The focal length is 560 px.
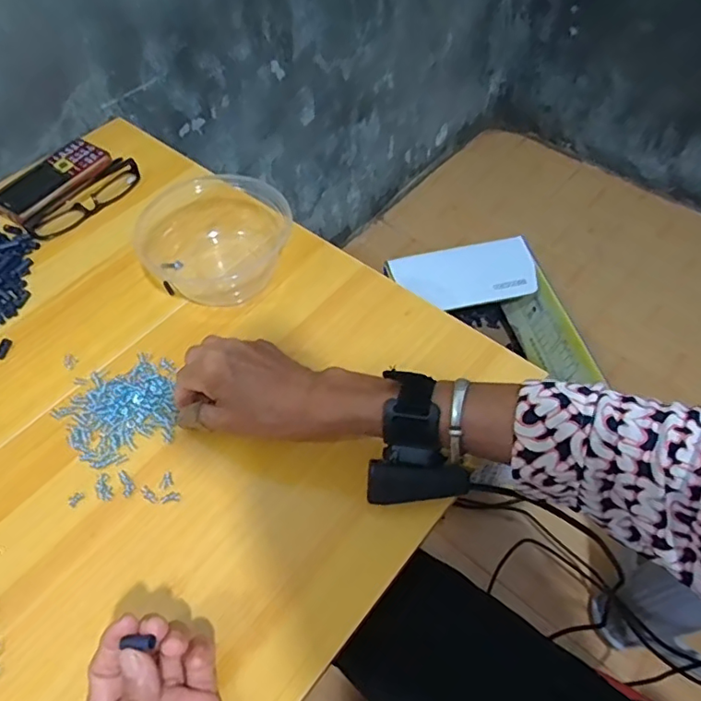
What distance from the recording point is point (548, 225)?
4.297 ft

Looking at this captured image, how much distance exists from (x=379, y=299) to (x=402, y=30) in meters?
0.766

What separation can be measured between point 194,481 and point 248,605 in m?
0.099

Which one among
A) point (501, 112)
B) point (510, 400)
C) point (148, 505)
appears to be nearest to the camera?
point (510, 400)

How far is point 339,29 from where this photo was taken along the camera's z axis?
923mm

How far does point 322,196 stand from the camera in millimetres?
1120

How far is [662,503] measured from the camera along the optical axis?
1.027 ft

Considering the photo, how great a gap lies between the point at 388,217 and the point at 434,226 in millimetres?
110

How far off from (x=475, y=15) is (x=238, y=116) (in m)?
0.688

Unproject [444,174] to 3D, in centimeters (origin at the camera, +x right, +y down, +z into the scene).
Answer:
(24.3, -45.7, 145.3)

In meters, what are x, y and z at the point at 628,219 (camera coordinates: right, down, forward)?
(0.638, -0.300, 1.282)

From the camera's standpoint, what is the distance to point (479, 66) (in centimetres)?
130.8

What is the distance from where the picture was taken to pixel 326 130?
1029mm

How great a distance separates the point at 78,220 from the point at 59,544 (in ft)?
1.134

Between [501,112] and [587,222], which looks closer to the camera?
[587,222]

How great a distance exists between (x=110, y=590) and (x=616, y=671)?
2.355 ft

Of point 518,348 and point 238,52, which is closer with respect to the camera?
point 238,52

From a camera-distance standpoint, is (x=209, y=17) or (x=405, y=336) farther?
(x=209, y=17)

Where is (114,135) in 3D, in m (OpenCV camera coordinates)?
(-0.277, -0.253, 0.657)

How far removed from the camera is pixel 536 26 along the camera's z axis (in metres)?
1.303

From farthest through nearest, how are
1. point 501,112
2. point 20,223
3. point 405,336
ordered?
point 501,112 > point 20,223 > point 405,336

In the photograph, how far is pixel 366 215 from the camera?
4.221 ft

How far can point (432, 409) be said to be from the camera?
0.357 meters
